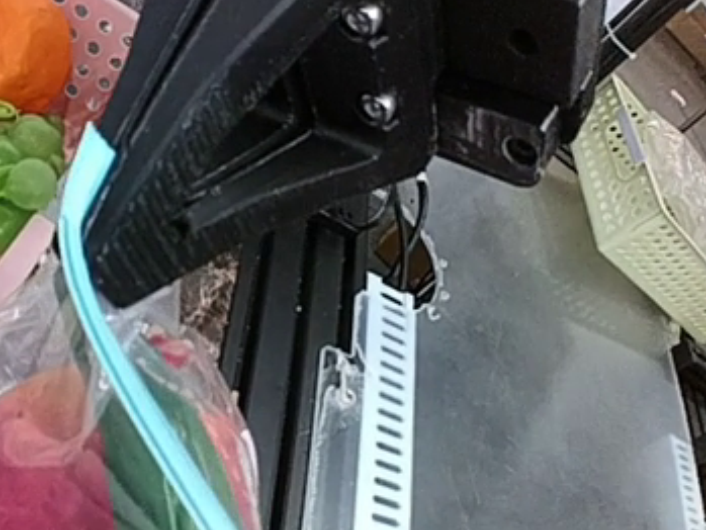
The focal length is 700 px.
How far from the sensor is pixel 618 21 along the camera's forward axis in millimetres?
652

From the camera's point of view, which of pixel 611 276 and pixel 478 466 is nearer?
pixel 478 466

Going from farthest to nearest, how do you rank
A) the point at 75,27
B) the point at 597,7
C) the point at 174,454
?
the point at 75,27 > the point at 597,7 > the point at 174,454

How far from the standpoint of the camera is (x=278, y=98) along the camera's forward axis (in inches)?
5.53

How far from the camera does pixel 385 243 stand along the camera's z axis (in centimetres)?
48.2

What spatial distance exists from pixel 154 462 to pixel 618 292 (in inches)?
26.03

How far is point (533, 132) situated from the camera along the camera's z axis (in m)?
0.133

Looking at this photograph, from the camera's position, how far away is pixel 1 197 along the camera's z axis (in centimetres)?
22.6

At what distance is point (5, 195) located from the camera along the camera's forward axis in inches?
8.74

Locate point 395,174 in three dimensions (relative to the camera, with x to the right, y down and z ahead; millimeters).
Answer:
(9, -19, 145)

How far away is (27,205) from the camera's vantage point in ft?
0.725

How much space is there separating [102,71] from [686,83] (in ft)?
14.388

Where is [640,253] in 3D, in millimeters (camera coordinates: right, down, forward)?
(286, -11, 652)

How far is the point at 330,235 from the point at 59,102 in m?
0.191

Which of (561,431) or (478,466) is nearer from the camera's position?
(478,466)

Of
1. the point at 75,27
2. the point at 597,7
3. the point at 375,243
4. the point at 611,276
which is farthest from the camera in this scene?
the point at 611,276

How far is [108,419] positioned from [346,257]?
35.1 centimetres

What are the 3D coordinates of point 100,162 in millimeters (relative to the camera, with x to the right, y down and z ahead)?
(-39, -16, 101)

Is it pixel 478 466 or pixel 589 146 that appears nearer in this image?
pixel 478 466

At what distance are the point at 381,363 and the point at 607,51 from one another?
45.0 cm

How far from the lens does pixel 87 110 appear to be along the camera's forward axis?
354 millimetres

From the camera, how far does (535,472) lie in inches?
17.77

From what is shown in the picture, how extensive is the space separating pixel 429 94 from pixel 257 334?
25.4 cm
